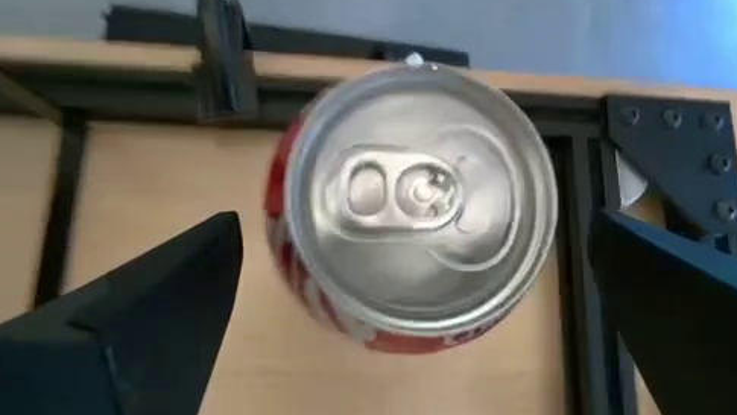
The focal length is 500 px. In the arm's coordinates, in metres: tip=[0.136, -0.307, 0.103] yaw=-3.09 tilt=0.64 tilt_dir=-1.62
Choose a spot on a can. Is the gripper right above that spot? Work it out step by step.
Can: pixel (411, 207)
Spot straight below the gripper: (411, 239)
Offset right in the picture ≈ 0.000 m
Offset up in the picture ≈ 0.007 m
Picture right, in the arm's axes = (cos(yaw), sin(yaw)) = (cos(-3.09), sin(-3.09)) = (-0.999, -0.052)
Picture up, in the arm's axes = (-sin(yaw), cos(yaw)) = (0.052, -0.999)
Move = offset right × picture right + offset up × picture up = 0.000 × (-0.999, -0.052) + 0.007 × (0.052, -0.999) = (0.000, -0.007) m
Goal = tip + move = (0.136, -0.307) + (0.000, -0.007) = (0.136, -0.314) m
Length of the move = √(0.000² + (-0.007)²) = 0.007 m
Lined up (within 0.02 m)? 0.007 < 0.02, so yes
